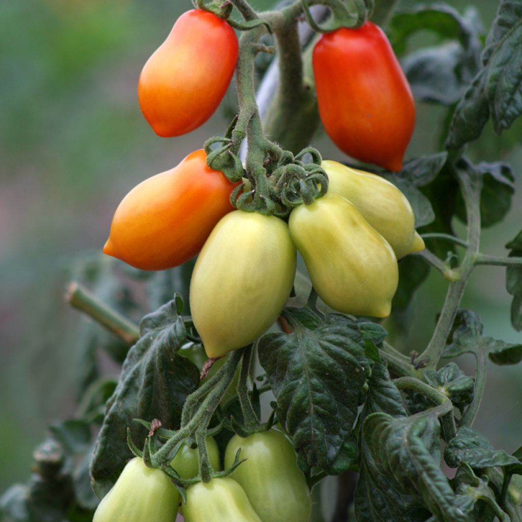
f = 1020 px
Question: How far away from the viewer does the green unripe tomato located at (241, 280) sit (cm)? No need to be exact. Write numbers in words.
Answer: Forty-two centimetres.

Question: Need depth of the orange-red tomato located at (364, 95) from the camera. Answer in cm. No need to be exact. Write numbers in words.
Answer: Fifty-two centimetres.

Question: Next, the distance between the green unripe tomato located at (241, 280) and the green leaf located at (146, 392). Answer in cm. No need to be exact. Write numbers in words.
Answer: Nine centimetres.

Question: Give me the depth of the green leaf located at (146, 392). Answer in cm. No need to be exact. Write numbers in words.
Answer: Forty-seven centimetres.

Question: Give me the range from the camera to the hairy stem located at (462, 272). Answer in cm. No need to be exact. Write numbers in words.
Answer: Fifty-three centimetres.

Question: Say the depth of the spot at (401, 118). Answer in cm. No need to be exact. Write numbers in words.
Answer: Fifty-three centimetres.

